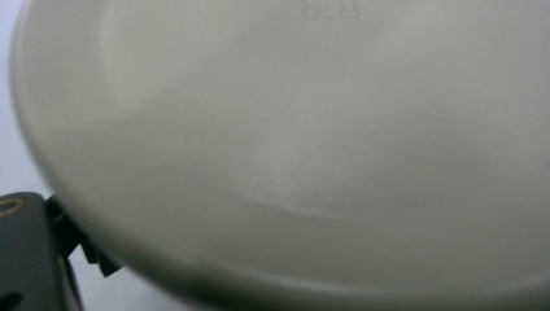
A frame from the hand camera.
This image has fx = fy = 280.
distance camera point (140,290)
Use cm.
I'd estimate 9.9 centimeters.
